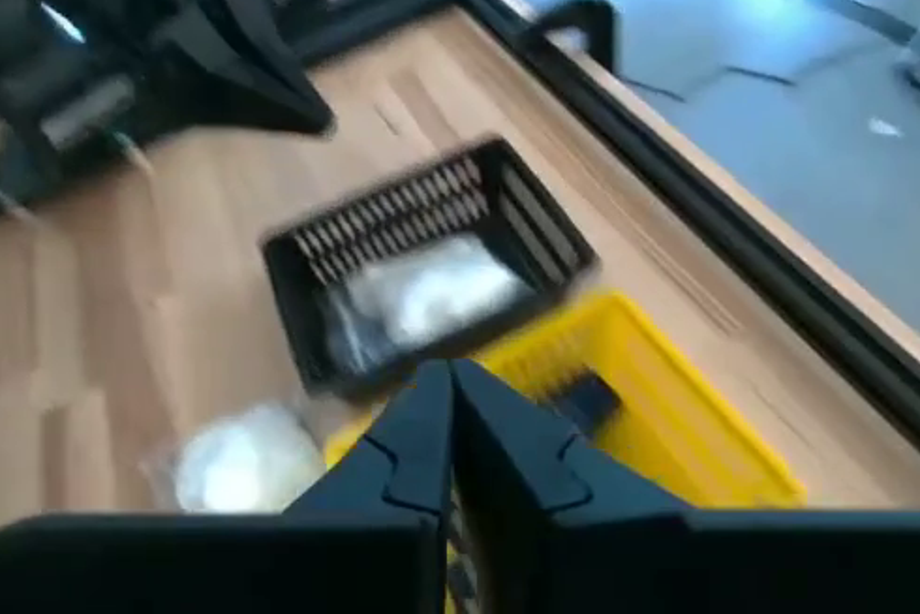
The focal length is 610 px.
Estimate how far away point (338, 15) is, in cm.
55.7
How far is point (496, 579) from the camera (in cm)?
7.5
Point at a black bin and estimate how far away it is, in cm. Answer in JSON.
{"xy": [475, 194], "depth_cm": 37.4}
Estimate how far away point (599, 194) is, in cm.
38.4
